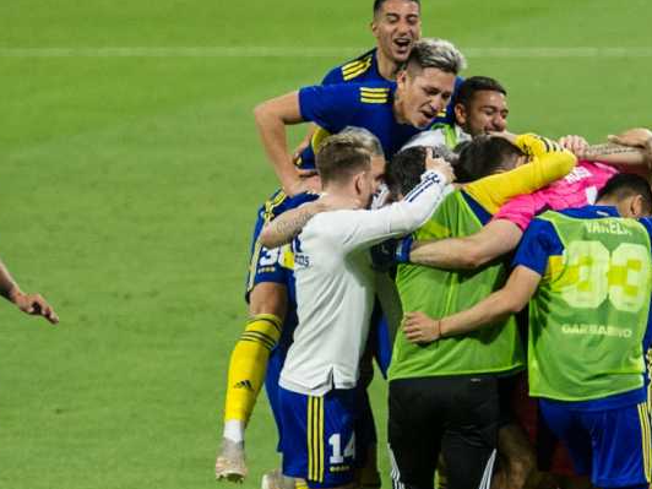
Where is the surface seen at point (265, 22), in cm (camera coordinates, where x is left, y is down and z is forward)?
(82, -300, 5802)

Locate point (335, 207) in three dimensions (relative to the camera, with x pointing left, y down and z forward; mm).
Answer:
(-36, -143, 16705)

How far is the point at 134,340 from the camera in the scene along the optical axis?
2691 cm

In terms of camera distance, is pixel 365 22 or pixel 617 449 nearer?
pixel 617 449

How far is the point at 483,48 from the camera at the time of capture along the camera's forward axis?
52.4 m

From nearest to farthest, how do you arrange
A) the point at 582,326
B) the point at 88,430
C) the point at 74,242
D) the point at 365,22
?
the point at 582,326 → the point at 88,430 → the point at 74,242 → the point at 365,22

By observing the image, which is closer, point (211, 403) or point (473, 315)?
point (473, 315)

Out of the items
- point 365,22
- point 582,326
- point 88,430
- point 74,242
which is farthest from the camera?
point 365,22

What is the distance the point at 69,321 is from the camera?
27779 millimetres

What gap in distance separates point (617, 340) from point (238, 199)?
64.6 feet

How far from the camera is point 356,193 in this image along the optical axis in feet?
54.9

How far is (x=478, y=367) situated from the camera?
16.4 metres

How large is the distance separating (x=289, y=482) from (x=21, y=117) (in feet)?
84.2

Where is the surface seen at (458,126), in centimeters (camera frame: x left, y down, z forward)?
(-57, -51, 1851)

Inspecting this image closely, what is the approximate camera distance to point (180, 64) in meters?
50.8

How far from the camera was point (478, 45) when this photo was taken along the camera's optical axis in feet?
173

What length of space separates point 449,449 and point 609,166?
5.65 feet

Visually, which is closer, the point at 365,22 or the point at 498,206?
the point at 498,206

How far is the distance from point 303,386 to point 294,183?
1.58 metres

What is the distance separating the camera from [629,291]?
1614 cm

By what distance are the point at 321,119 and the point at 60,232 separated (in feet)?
49.3

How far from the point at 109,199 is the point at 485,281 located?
63.3 ft

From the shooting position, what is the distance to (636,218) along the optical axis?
55.4ft
